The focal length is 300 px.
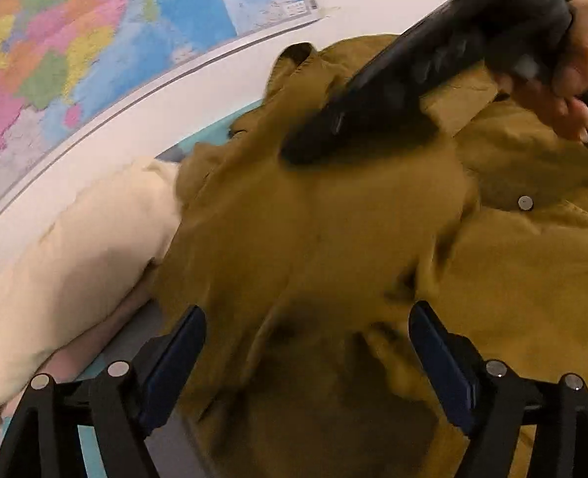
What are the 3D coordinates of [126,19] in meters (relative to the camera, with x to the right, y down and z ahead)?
(-0.237, -0.301, 0.295)

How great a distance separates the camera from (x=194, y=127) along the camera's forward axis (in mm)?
456

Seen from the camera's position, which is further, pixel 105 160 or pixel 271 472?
pixel 105 160

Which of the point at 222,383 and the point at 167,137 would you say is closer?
the point at 222,383

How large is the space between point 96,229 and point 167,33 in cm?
30.8

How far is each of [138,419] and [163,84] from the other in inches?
18.29

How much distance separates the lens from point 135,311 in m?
0.254

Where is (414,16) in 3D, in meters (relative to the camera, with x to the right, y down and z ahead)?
(0.273, -0.506, 0.517)

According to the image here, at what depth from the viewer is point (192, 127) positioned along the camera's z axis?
45.5cm

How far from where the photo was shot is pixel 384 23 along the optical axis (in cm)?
50.4

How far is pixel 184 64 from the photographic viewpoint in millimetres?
393

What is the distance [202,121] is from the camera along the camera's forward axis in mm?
459

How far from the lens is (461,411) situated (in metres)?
0.066

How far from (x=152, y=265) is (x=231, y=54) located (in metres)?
0.360

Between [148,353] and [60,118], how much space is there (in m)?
0.436

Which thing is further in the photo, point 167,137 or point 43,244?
point 167,137

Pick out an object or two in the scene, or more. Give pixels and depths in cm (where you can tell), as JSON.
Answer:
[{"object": "coloured wall map", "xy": [83, 26], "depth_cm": 26.4}, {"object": "mustard-brown snap-button cotton jacket", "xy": [354, 263]}, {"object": "cream-coloured soft pillow", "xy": [73, 263], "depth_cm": 22.5}]

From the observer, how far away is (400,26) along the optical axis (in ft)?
1.708
